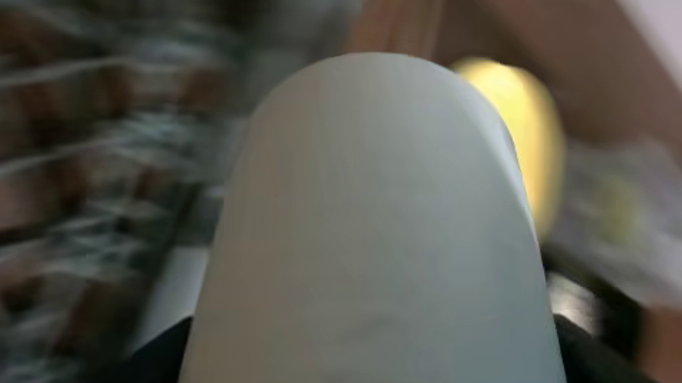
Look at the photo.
### Tell me the distance from the camera to pixel x=211, y=112. (Unit: metres) Tell me briefly.
Somewhere near 0.283 meters.

### Tell me the distance from the camera to pixel x=328, y=134. (Unit: metres) Tell me briefly.
Somewhere near 0.083 meters.

### Tell me the distance from the camera to pixel x=29, y=42. (Unit: metres) Tell me briefly.
Somewhere near 0.234 meters.

### Tell me the distance from the camera to pixel x=517, y=139. (Unit: metres) Tell me briefly.
Somewhere near 0.449 meters.

### Tell me the distance from the camera to pixel x=391, y=332. (Unit: metres) Tell me briefly.
Somewhere near 0.064 meters.

### Tell me the distance from the camera to pixel x=105, y=171. (Unit: metres) Tell me briefly.
Somewhere near 0.257 meters.

### how far away is pixel x=467, y=260 from the camera in this shot
(Unit: metres) Tell me briefly.
Estimated at 0.072 meters.

